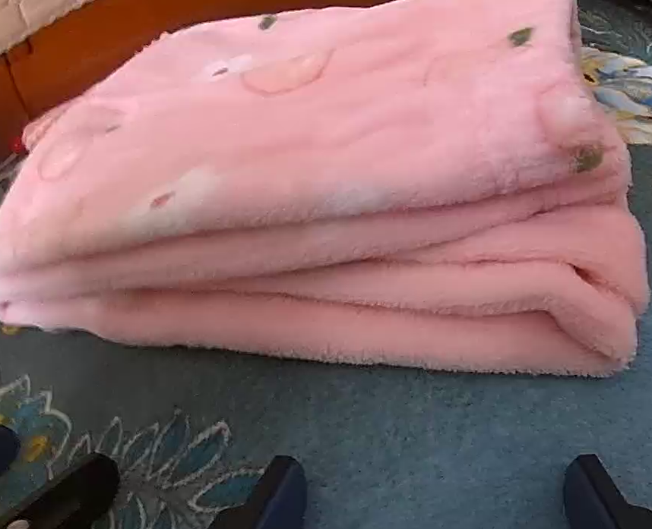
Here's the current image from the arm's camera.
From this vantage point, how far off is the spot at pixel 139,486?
About 130 mm.

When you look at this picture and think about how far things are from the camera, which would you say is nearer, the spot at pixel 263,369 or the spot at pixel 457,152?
The spot at pixel 457,152.

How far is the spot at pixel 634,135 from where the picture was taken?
About 234 mm.

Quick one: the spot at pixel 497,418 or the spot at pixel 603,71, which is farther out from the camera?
The spot at pixel 603,71.

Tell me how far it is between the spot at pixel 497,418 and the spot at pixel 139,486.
About 115 mm.

